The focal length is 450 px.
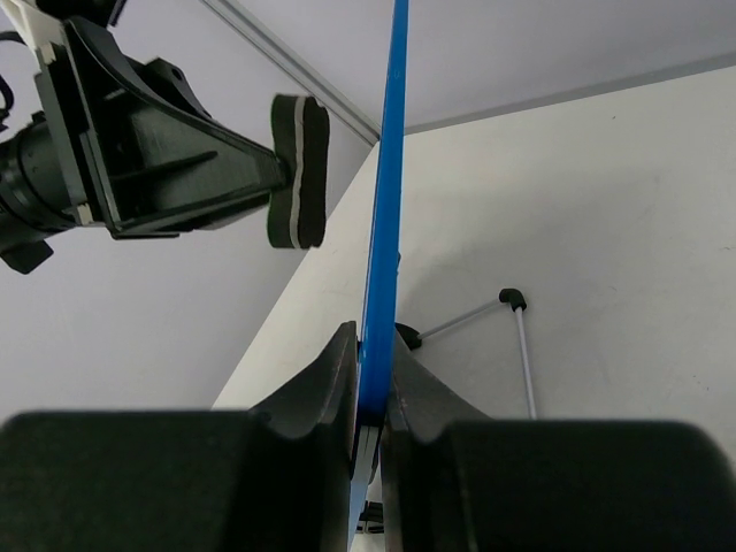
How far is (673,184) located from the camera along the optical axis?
290 millimetres

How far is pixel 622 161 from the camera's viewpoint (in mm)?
332

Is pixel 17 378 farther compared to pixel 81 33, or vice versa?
pixel 17 378

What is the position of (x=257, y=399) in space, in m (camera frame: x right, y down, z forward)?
(-0.152, 0.159, 0.607)

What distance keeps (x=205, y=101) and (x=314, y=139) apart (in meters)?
0.57

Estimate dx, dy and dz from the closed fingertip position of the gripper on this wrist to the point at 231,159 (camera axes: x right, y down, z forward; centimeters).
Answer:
(-6.4, -7.6, 6.2)

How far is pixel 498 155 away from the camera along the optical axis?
18.28 inches

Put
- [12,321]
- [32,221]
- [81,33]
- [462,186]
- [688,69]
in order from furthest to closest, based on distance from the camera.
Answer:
[12,321] > [462,186] > [688,69] > [32,221] > [81,33]

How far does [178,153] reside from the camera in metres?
0.21

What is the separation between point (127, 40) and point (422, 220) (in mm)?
506

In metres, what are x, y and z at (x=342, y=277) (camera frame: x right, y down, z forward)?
(-0.036, -0.006, 0.599)

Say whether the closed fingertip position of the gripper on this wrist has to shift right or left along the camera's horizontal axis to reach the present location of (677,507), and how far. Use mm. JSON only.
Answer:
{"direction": "right", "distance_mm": 22}

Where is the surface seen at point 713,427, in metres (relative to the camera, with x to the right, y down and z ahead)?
(0.160, 0.067, 0.207)

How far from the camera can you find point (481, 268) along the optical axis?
0.39m

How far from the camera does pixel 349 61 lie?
0.65 metres

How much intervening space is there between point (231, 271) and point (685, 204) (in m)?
0.65

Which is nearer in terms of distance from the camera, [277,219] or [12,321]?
[277,219]

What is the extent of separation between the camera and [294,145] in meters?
0.21

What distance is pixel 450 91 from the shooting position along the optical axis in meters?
0.57

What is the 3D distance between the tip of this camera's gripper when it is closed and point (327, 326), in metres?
0.41

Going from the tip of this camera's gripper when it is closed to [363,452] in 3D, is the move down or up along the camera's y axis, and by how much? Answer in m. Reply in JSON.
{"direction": "down", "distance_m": 0.021}

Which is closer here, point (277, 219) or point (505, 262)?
point (277, 219)

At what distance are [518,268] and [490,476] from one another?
13.65 inches

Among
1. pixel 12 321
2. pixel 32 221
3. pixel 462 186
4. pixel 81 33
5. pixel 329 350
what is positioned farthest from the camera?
pixel 12 321

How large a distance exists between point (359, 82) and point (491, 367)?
1.729 feet

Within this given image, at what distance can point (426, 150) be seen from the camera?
1.993 feet

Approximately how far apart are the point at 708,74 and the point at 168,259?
69.6 centimetres
